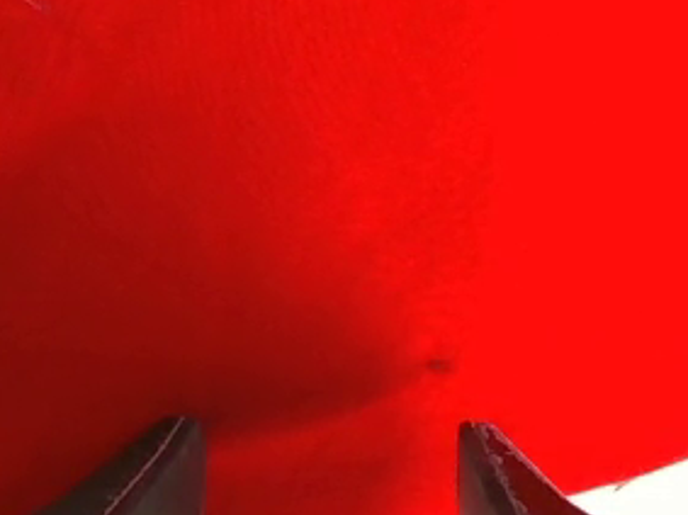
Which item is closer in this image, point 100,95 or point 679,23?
point 100,95

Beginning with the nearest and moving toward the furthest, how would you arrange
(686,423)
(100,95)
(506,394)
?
(100,95) → (506,394) → (686,423)

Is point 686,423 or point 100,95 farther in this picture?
point 686,423

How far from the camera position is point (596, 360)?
0.181m

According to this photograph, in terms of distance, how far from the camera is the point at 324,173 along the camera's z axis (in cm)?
13.8

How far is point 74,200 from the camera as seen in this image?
0.403 feet

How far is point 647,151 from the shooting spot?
16.4 cm

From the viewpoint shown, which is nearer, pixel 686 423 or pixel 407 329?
pixel 407 329

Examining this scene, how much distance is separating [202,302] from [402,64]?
45mm

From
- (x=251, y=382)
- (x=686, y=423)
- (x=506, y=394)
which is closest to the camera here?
(x=251, y=382)

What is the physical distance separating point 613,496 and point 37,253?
142 millimetres

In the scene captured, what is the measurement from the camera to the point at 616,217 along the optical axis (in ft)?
0.550

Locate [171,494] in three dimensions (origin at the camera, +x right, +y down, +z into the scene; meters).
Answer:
(-0.022, 0.030, 0.121)

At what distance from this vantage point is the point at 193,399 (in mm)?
144

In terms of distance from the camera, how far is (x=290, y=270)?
0.464 feet

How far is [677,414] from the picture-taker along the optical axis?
7.86 inches

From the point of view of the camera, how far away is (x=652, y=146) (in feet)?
0.537

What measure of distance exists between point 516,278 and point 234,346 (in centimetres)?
5.1

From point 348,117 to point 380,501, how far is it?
72 mm

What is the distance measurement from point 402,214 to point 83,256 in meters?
0.048

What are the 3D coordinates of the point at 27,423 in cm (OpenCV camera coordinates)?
(-4.4, 2.3, 13.3)

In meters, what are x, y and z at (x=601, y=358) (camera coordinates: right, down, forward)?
(0.050, 0.020, 0.181)

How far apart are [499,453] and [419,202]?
43mm
